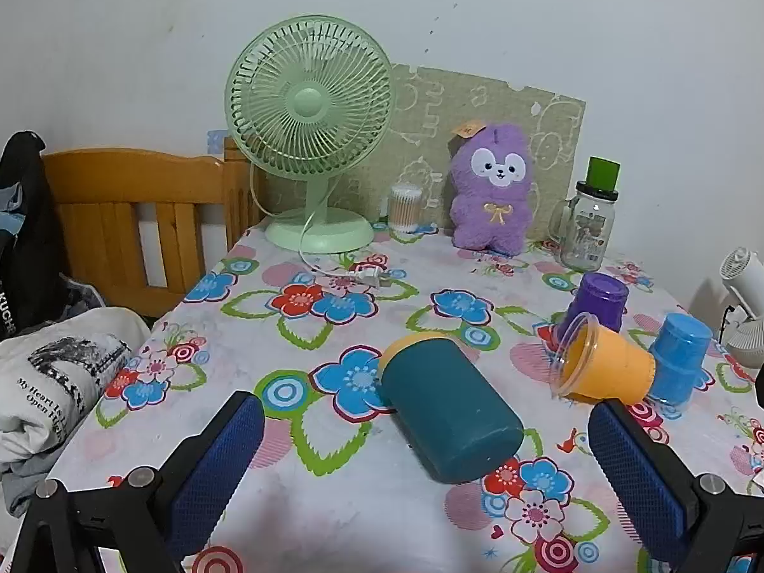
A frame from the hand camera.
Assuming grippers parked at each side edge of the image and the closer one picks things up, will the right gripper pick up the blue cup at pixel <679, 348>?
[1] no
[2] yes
[2]
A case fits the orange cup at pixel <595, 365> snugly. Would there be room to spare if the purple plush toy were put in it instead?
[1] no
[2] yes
[1]
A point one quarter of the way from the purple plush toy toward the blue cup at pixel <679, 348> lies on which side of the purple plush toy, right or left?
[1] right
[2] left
[1]
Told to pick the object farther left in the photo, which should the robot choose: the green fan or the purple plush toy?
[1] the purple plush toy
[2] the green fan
[2]
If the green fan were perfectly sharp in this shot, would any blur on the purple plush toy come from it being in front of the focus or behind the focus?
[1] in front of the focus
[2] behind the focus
[2]
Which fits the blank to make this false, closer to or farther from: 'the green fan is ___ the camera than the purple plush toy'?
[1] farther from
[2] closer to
[1]
